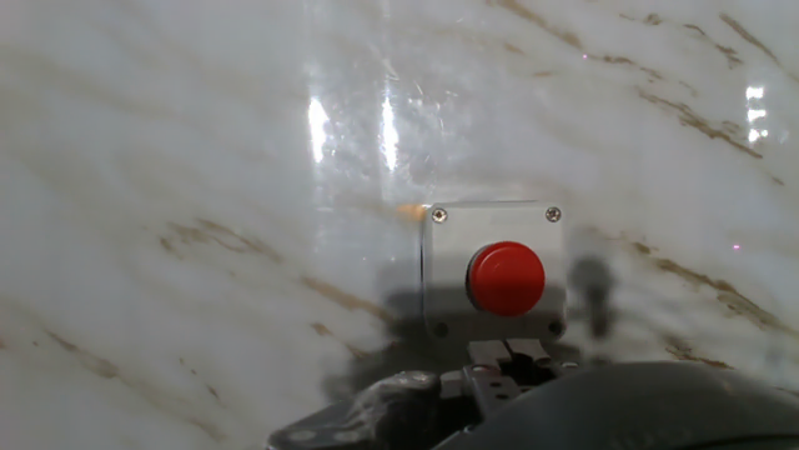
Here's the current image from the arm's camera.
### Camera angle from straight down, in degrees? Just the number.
2

